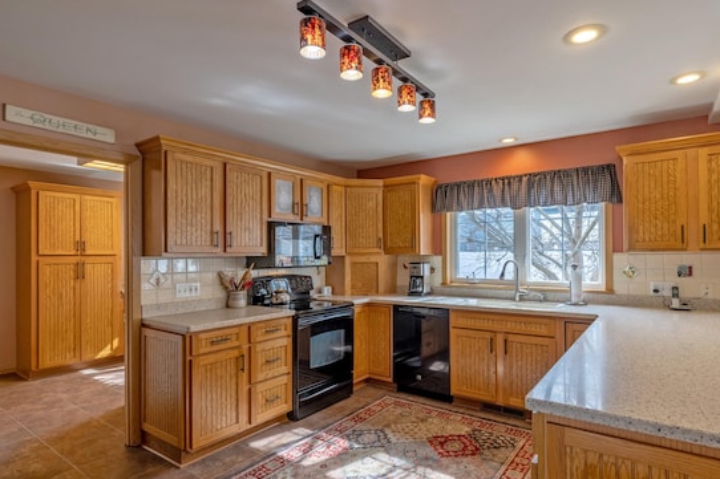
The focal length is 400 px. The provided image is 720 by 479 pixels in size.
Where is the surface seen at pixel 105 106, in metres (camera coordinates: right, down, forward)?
(-1.72, -0.89, 2.77)

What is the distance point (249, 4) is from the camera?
1.74 meters

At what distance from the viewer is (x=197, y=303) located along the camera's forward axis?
3.22m

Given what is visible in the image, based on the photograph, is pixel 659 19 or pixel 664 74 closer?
pixel 659 19

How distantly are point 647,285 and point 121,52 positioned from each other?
13.0 ft

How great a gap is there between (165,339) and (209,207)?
989 millimetres

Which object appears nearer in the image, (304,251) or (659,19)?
(659,19)

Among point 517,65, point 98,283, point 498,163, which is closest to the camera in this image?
point 517,65

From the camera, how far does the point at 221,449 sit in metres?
2.72

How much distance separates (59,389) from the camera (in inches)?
156

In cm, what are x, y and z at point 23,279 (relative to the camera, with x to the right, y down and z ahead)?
(-371, 45, 445)

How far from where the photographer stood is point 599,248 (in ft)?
11.4

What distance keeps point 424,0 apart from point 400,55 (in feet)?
1.19

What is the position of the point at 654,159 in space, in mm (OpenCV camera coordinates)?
(2124, -570, 2850)

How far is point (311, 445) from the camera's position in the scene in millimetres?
2749

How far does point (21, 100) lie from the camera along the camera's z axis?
2.42 metres

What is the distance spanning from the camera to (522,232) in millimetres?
3858

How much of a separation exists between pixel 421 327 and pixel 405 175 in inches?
70.1

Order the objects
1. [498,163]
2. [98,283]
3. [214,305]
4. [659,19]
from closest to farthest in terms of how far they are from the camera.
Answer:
[659,19] → [214,305] → [498,163] → [98,283]

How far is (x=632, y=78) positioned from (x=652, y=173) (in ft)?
2.67

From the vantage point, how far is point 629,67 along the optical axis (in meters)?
2.25

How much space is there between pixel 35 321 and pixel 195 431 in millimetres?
3037

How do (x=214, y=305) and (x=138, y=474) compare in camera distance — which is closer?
(x=138, y=474)
